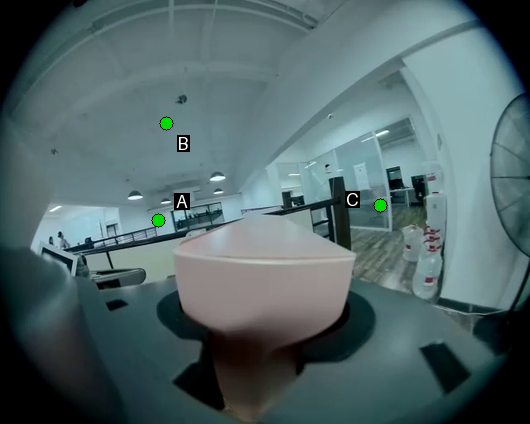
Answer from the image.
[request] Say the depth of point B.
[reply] Close to 2.30 metres.
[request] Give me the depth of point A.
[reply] 5.56 metres or so.
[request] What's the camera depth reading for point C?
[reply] About 2.34 metres.
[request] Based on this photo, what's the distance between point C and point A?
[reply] They're about 9.18 metres apart.
